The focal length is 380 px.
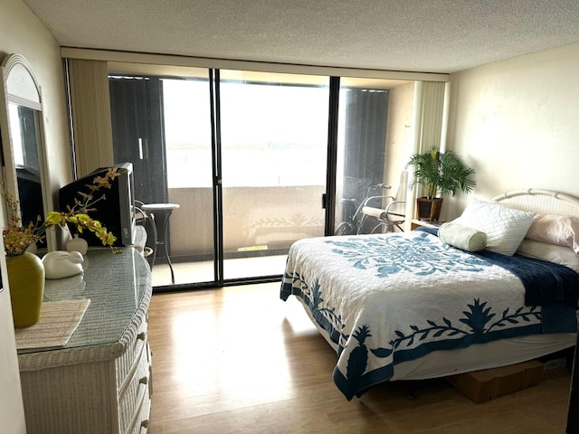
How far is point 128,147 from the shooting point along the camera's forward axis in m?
3.78

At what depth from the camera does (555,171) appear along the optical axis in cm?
325

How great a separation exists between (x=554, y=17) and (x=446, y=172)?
6.06 feet

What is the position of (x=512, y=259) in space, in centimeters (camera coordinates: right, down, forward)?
(172, 32, 294)

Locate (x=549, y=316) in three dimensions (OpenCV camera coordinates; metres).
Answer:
(1.73, 0.66, 2.54)

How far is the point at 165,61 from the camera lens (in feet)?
11.7

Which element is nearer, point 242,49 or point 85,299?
point 85,299

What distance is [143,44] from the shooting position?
10.5 ft

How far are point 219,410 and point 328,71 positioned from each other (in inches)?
130

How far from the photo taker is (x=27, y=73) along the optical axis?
6.94ft

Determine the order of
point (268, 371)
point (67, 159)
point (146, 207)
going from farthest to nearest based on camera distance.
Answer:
point (146, 207) > point (67, 159) > point (268, 371)

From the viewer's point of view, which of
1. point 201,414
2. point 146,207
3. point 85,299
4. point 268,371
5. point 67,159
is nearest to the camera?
point 85,299

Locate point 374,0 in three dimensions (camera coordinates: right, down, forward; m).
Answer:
(0.48, -1.23, 2.16)

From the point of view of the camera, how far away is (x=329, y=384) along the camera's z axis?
2.53 metres

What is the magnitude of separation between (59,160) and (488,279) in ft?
10.3

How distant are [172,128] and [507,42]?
3076 mm

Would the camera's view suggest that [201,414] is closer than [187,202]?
Yes

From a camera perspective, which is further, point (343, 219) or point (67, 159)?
point (343, 219)

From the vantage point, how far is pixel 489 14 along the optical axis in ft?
7.84

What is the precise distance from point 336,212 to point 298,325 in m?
1.67

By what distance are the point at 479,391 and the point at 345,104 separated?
3.13m

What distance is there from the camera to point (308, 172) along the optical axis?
4.42m

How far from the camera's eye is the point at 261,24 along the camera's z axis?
8.66ft
